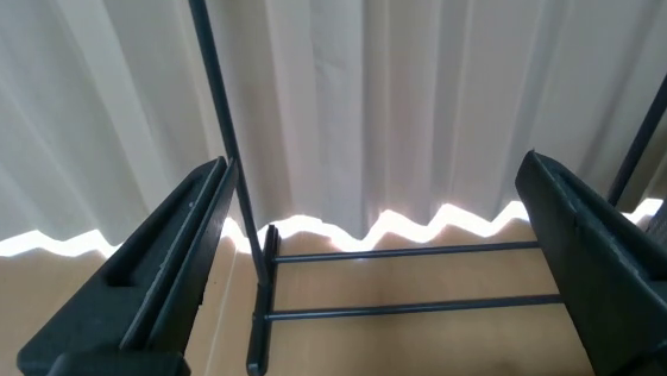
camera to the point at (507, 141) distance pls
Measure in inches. 33.3 inches.
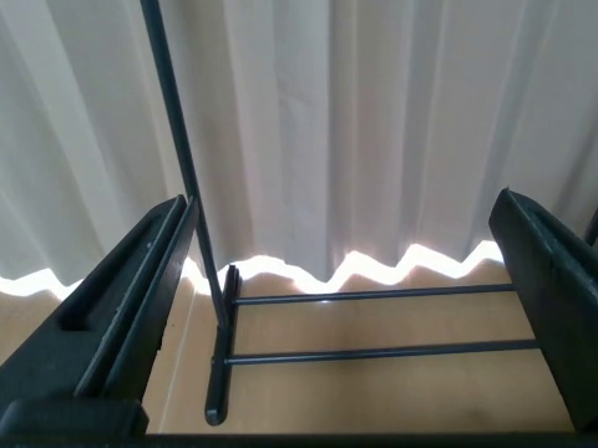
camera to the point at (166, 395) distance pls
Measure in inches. 32.6 inches.
